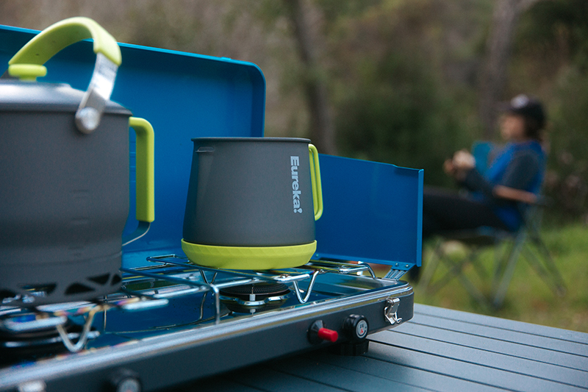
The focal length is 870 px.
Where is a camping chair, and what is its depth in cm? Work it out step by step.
Location: (495, 241)
Edge pixels: (429, 291), (545, 204)
Apparent size = sqrt((545 - 429)^2 + (291 - 204)^2) = 145 px
Actual size: about 82.1 cm
Depth = focal length * actual size / apparent size = 870 * 82.1 / 145 = 492.6 cm
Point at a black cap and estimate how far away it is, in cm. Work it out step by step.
Location: (527, 108)
Edge pixels: (510, 101), (545, 117)
Apparent size = sqrt((545 - 510)^2 + (117 - 101)^2) = 38 px
Actual size: about 21.1 cm
Depth = focal length * actual size / apparent size = 870 * 21.1 / 38 = 483.1 cm
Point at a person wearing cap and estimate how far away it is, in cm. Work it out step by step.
Location: (495, 182)
Edge pixels: (409, 273), (545, 115)
Apparent size = sqrt((545 - 409)^2 + (273 - 115)^2) = 208 px
Actual size: about 111.3 cm
Depth = focal length * actual size / apparent size = 870 * 111.3 / 208 = 465.5 cm
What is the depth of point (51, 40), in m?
2.031
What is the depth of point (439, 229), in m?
4.664
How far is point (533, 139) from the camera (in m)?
4.799
